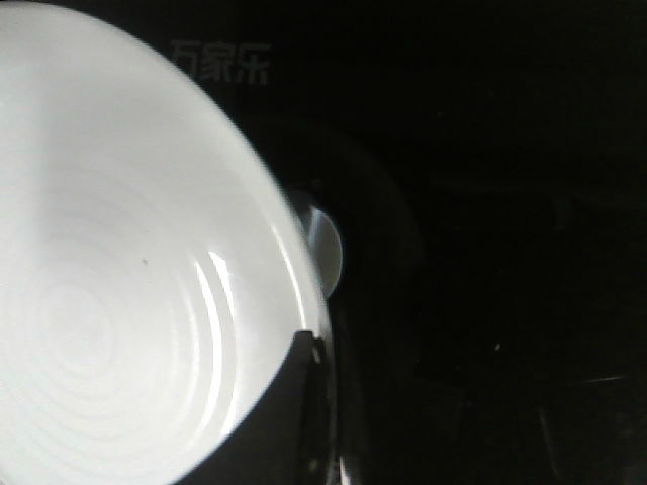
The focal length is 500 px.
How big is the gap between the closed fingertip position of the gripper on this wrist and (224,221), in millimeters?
44

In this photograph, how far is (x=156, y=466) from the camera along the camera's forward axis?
133 mm

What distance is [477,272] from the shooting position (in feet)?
0.53

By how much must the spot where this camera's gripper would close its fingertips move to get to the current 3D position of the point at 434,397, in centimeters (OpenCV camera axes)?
(3.4, 2.3, 4.7)

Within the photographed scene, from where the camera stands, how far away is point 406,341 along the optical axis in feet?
0.55

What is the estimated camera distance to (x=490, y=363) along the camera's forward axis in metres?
0.16

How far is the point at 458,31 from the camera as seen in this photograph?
16.0 centimetres

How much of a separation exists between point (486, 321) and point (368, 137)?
7.2 centimetres

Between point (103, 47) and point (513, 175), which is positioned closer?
point (103, 47)

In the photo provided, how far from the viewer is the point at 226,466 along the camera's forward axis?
0.07m

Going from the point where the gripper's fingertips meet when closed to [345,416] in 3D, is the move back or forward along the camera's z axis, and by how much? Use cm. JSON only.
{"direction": "back", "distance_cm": 3.2}

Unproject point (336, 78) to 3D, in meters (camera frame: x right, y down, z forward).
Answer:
(0.005, -0.053, 0.173)

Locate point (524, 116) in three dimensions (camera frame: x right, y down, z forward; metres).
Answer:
(0.063, -0.035, 0.154)

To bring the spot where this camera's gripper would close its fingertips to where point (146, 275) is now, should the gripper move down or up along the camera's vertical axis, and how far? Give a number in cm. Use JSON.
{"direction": "up", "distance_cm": 2.0}

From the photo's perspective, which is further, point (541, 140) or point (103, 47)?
point (541, 140)

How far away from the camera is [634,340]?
5.73 inches

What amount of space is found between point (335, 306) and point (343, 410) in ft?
0.29

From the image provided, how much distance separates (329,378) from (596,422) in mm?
100

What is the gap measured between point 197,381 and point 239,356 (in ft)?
0.04

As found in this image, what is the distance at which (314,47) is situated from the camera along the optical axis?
17.5 centimetres

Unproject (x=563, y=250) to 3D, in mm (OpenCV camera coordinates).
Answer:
(73, 6, 151)

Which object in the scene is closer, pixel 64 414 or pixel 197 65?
pixel 64 414

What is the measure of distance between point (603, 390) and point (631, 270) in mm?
37

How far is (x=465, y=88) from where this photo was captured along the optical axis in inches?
6.29

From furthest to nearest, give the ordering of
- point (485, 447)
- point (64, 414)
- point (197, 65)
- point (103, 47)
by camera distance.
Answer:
point (197, 65) → point (485, 447) → point (64, 414) → point (103, 47)

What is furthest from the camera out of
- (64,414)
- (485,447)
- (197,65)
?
(197,65)

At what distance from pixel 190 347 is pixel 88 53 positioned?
7.5 cm
